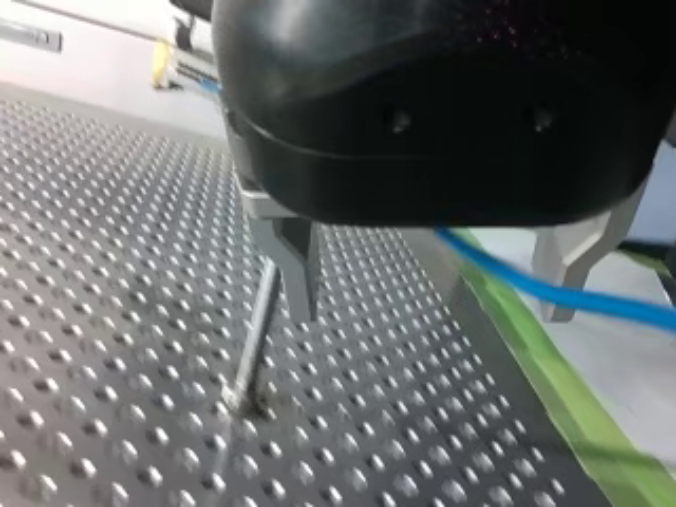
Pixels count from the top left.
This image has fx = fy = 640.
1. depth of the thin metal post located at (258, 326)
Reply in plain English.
I'd estimate 246 millimeters.
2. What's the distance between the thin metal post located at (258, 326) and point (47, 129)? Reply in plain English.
Around 363 millimeters, point to point.
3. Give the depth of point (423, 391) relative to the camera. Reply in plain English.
Roughly 302 millimeters.
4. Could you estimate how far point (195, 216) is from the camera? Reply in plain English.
Depth: 440 millimeters.
